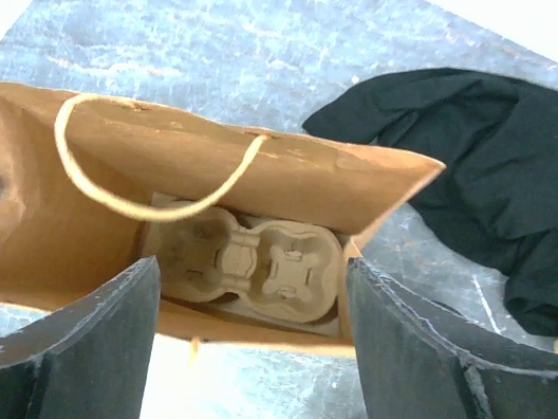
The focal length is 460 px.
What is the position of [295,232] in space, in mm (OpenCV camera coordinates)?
(17, 25, 501)

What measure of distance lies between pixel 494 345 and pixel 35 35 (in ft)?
2.369

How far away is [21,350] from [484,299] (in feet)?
1.717

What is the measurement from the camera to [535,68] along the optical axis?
57.9 centimetres

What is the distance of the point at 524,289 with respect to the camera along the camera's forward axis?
0.482 meters

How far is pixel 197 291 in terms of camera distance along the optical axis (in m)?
0.497

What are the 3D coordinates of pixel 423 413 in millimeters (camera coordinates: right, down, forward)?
(26, 37, 83)

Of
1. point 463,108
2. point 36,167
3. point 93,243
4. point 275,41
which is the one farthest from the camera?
point 275,41

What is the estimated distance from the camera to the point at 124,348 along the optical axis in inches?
4.18

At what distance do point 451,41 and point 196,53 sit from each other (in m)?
0.332

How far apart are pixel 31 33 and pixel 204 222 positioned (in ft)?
1.292

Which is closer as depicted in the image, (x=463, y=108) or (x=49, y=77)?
(x=463, y=108)

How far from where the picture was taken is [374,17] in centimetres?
60.8

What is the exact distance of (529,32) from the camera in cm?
59.1

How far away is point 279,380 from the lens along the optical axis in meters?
0.503

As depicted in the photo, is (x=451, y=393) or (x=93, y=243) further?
(x=93, y=243)

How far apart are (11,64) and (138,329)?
2.127ft

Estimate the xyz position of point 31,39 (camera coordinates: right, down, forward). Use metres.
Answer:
(-0.351, -0.240, 0.629)

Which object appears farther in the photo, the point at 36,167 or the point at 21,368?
the point at 36,167

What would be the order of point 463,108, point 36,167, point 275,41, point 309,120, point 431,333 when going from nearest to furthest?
point 431,333
point 36,167
point 463,108
point 309,120
point 275,41

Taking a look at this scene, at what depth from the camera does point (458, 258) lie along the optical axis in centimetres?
52.7

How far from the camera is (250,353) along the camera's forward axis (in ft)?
1.680

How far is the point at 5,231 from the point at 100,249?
136 mm
